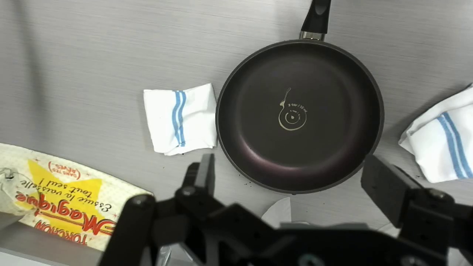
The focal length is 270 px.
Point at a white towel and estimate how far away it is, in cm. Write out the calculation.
Position in the image: (179, 109)
Opposite edges: (178, 90), (185, 152)
Apparent span = √((185 − 178)² + (152 − 90)²) = 62 px
True span ≈ 14.7 cm
Distance from the camera = focal length × true span / apparent span = 270 × 14.7 / 62 = 64.0 cm
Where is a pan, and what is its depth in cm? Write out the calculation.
Position in the image: (299, 119)
Opposite edges: (238, 170), (361, 63)
Apparent span = √((361 − 238)² + (170 − 63)²) = 163 px
True span ≈ 32.0 cm
Distance from the camera = focal length × true span / apparent span = 270 × 32.0 / 163 = 53.0 cm
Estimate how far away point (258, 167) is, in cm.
62.4
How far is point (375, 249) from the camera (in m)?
0.09
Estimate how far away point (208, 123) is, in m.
0.61
